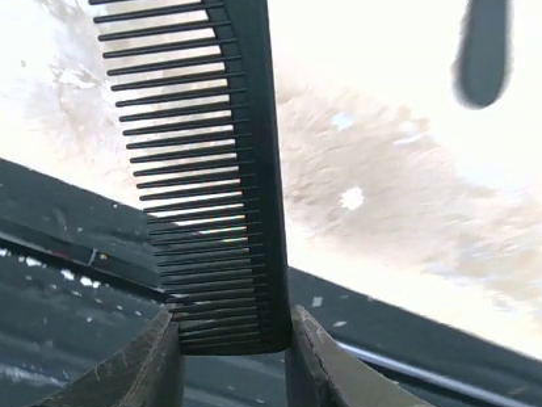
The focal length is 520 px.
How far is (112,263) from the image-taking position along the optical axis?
23.8 cm

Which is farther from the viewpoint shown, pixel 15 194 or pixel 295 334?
pixel 15 194

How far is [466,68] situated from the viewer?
0.734 feet

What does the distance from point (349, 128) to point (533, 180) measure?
93mm

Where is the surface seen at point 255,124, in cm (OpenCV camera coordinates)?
(-0.4, -1.7, 11.4)

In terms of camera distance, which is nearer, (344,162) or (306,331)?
(306,331)

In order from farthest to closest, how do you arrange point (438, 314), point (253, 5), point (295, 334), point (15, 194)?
point (438, 314), point (15, 194), point (295, 334), point (253, 5)

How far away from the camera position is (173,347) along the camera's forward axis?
0.118 meters

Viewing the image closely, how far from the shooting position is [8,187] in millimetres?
220

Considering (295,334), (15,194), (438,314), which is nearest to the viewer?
(295,334)

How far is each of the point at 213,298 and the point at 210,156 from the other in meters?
0.036

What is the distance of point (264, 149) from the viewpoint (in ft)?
0.381

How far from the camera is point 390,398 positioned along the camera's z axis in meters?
0.079

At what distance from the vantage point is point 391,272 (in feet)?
0.846

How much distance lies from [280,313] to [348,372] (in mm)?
40

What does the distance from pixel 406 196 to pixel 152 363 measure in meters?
0.173

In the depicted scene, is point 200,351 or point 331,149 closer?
point 200,351

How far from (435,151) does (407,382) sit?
0.134 meters

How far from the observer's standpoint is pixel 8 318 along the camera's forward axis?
0.777ft

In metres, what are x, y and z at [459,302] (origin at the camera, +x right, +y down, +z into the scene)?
(0.098, 0.052, 0.269)

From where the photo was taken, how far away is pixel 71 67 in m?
0.205

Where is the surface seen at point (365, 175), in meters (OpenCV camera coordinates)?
(0.042, -0.012, 0.236)

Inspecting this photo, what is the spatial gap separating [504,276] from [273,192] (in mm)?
192
